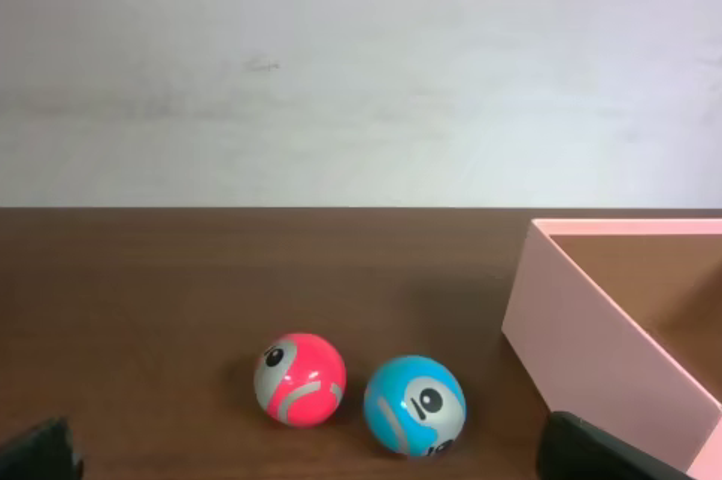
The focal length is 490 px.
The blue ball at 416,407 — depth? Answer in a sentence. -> The z-distance from the camera to the blue ball at 416,407 is 26.6 cm.
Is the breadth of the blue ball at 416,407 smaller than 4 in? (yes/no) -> Yes
